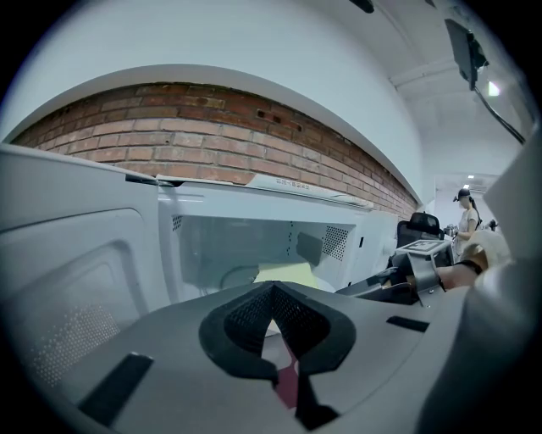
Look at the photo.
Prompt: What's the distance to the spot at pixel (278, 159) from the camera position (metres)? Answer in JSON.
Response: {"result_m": 0.514}

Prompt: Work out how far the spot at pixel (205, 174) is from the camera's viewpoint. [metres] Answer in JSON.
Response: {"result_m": 0.417}

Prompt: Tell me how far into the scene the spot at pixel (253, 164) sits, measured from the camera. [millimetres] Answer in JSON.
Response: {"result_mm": 478}

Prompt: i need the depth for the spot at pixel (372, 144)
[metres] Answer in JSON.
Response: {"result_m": 0.574}

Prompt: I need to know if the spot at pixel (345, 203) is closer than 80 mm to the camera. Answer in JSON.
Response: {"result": false}

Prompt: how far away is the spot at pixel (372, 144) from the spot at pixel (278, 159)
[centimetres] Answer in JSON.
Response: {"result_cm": 59.0}

